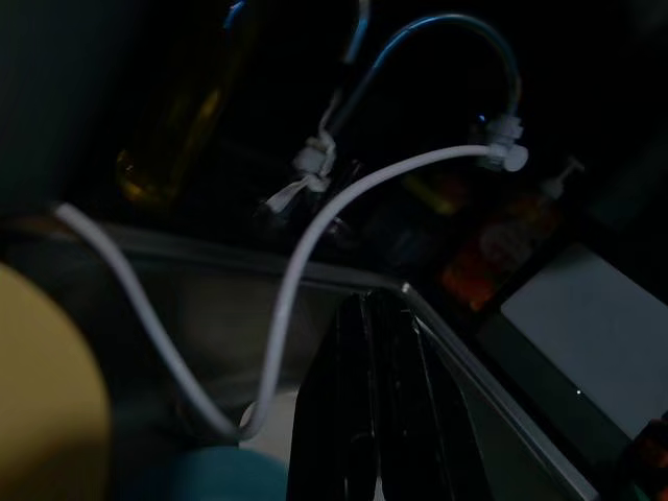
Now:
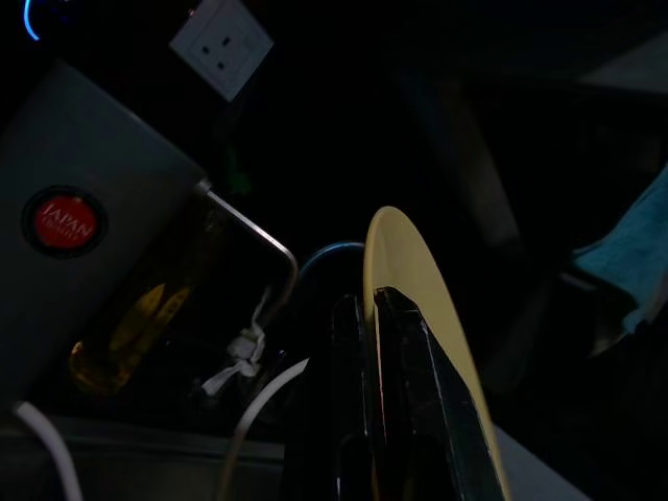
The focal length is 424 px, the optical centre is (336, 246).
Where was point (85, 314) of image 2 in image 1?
[90, 90]
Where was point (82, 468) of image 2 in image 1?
[146, 276]
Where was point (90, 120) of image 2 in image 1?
out of view
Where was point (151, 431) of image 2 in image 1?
[216, 246]
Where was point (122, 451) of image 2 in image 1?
[186, 264]
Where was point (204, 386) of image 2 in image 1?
[268, 203]
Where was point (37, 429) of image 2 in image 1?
[84, 233]
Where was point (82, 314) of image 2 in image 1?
[87, 89]
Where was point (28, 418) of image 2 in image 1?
[73, 221]
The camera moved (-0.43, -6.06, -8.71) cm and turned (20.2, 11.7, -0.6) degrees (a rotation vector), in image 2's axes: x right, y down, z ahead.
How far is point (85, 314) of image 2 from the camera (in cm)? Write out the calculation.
Match in image 1: (90, 90)
Lens distortion: small
With the camera's turn undone = (90, 90) rotated by (-20.2, -11.7, 0.6) degrees = (-18, 232)
Disparity in x = -18 - 85 = -103 px
Pixels from centre = -18 - 336 = -354 px
Depth = (focal length * move right - pixels from centre * move ahead) / disparity = (424 * (-0.43) - (-354) * (-8.71)) / (-103) = (-182.32 - 3083.34) / (-103) = -3265.66 / (-103) = 31.7 cm
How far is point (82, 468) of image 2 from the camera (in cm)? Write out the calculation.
Match in image 1: (146, 276)
Lens distortion: small
With the camera's turn undone = (146, 276) rotated by (-20.2, -11.7, 0.6) degrees = (0, 450)
Disparity in x = 0 - 82 = -82 px
Pixels from centre = 0 - 336 = -336 px
Depth = (focal length * move right - pixels from centre * move ahead) / disparity = (424 * (-0.43) - (-336) * (-8.71)) / (-82) = (-182.32 - 2926.56) / (-82) = -3108.88 / (-82) = 37.9 cm
